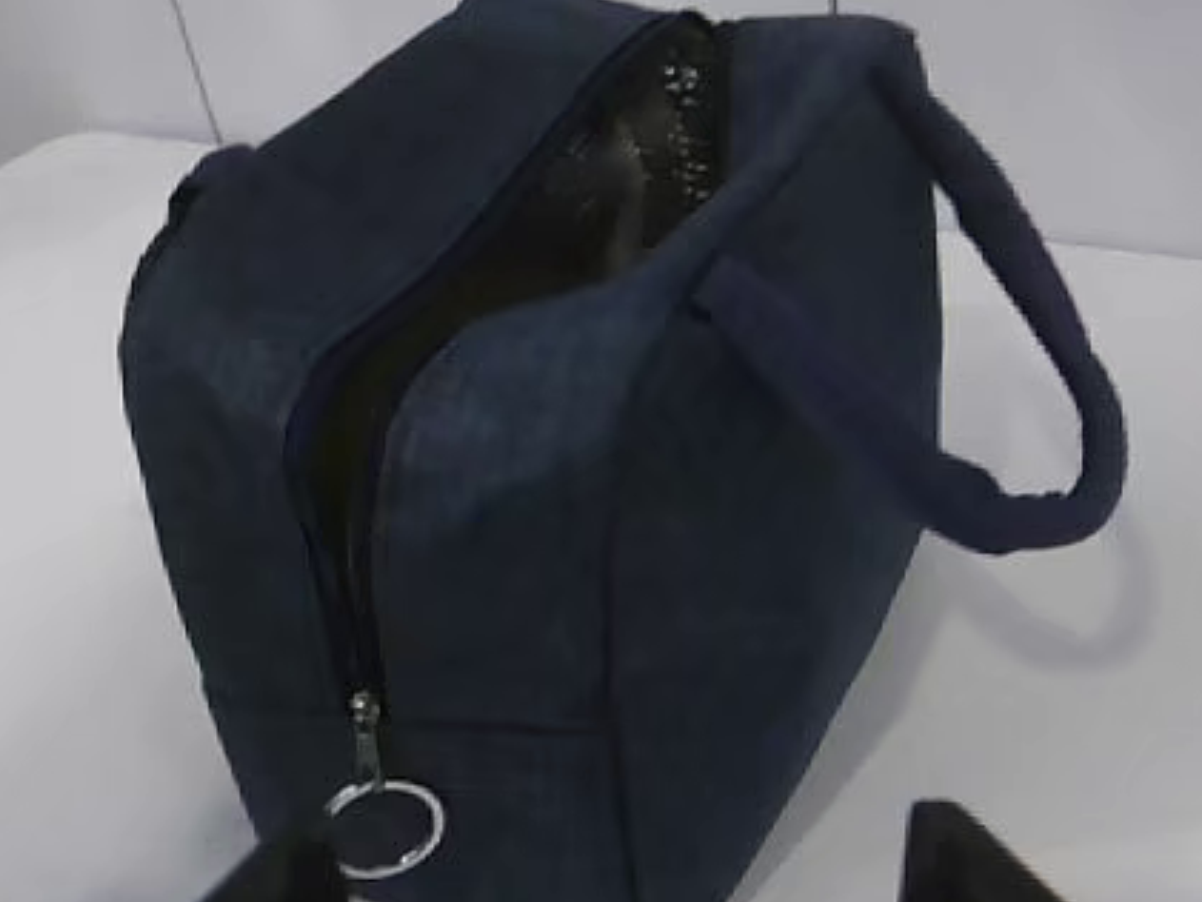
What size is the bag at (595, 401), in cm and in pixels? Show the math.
Real size ≈ 23.9 cm
Endpoints: (237, 777), (918, 65)
Size in the image = √((918 − 237)² + (777 − 65)²) = 985 px
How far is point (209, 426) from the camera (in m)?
0.28
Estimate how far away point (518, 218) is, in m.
0.34
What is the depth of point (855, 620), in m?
0.36
